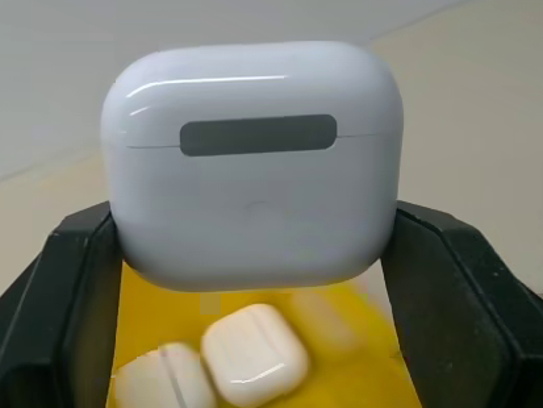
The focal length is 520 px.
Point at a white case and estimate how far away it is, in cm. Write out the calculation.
Pixel: (254, 155)
Opposite edges: (107, 173), (398, 159)
Apparent size = √((398 − 107)² + (173 − 159)²) = 291 px
True size ≈ 4.7 cm
Distance from the camera = focal length × true size ÷ apparent size = 520 × 4.7 ÷ 291 = 8.4 cm
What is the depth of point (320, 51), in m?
0.080
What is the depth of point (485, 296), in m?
0.064
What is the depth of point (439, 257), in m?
0.075
